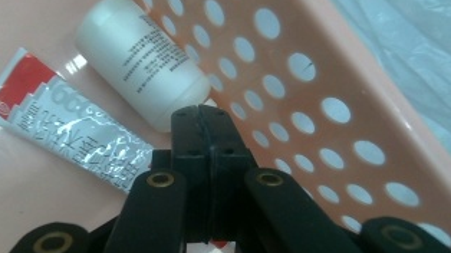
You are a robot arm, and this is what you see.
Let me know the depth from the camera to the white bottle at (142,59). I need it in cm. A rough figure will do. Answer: 12 centimetres
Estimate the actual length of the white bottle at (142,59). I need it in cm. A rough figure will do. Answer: 5 centimetres
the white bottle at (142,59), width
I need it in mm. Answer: 29 millimetres
